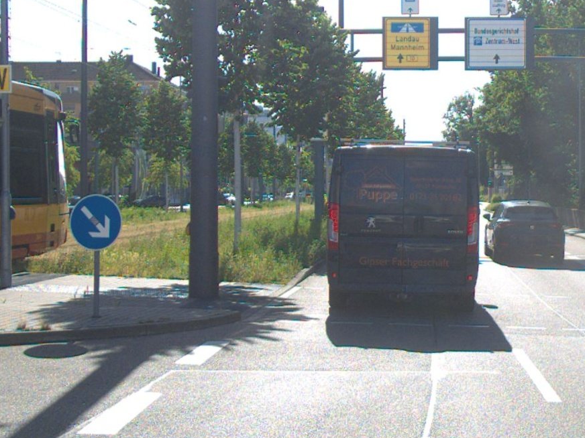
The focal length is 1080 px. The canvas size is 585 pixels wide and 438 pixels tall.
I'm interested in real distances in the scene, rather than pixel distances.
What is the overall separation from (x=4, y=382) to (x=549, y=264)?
17848 mm

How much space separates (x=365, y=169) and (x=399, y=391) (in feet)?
18.2

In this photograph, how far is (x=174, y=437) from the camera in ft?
23.3

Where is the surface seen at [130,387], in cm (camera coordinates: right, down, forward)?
(-127, 127, 883)

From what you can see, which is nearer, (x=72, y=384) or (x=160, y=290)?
(x=72, y=384)

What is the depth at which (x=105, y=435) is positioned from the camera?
709 cm

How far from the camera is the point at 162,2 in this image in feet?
72.7

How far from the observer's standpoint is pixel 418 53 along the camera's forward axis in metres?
36.2

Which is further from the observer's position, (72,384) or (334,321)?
(334,321)

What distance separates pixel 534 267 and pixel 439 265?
10643mm

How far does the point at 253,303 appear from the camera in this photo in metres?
15.4

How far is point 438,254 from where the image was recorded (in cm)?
1374

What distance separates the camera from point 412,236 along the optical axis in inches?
543

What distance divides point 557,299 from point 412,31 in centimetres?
2090

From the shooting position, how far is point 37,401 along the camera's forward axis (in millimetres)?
8268

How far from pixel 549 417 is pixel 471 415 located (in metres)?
0.56

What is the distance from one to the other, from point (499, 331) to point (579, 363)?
2.24 m

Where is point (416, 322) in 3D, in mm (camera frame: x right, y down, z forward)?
(1518, 1220, 13288)

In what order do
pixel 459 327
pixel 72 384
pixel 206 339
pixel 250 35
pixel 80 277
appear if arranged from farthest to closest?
pixel 250 35 > pixel 80 277 > pixel 459 327 > pixel 206 339 > pixel 72 384

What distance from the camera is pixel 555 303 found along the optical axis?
16.1 meters

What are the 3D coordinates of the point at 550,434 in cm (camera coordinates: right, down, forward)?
(169, 136, 702)

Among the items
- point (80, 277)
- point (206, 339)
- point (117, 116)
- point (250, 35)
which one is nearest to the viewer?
point (206, 339)
